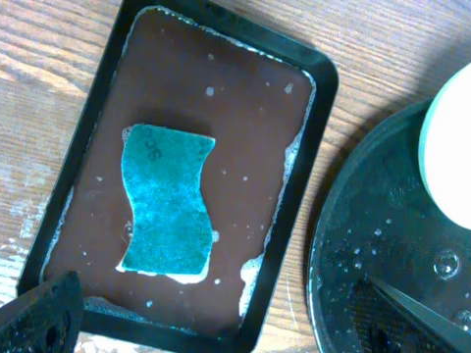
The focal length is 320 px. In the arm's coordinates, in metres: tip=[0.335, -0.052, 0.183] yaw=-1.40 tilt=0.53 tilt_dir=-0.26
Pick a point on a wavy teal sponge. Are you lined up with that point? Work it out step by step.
Wavy teal sponge: pixel (167, 200)
Going straight down, the gripper lands at: (167, 223)
Gap right in the image: about 0.000 m
Gap up in the image: about 0.018 m
Image right, in the arm's axes = (cos(yaw), sin(yaw)) = (cos(-1.40), sin(-1.40)) = (0.170, -0.985)
Image up, in the arm's axes = (-sin(yaw), cos(yaw)) = (0.985, 0.170)
Move = gap right * image right + gap up * image up = 0.000 * (0.170, -0.985) + 0.018 * (0.985, 0.170) = (0.018, 0.003) m
Goal = tip + move = (0.335, -0.052) + (0.018, 0.003) = (0.353, -0.049) m
Distance to move = sqrt(0.018^2 + 0.003^2) = 0.018 m
Lined up (within 0.02 m)? 0.018 < 0.02, so yes
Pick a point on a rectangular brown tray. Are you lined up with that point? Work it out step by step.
Rectangular brown tray: pixel (225, 118)
Going straight down, the gripper lands at: (167, 223)
Gap right in the image: about 0.052 m
Gap up in the image: about 0.091 m
Image right, in the arm's axes = (cos(yaw), sin(yaw)) = (cos(-1.40), sin(-1.40)) = (0.170, -0.985)
Image up, in the arm's axes = (-sin(yaw), cos(yaw)) = (0.985, 0.170)
Move = gap right * image right + gap up * image up = 0.052 * (0.170, -0.985) + 0.091 * (0.985, 0.170) = (0.098, -0.036) m
Goal = tip + move = (0.335, -0.052) + (0.098, -0.036) = (0.433, -0.088) m
Distance to move = sqrt(0.098^2 + (-0.036)^2) = 0.104 m
Lined up (within 0.02 m)? 0.104 >= 0.02, so no
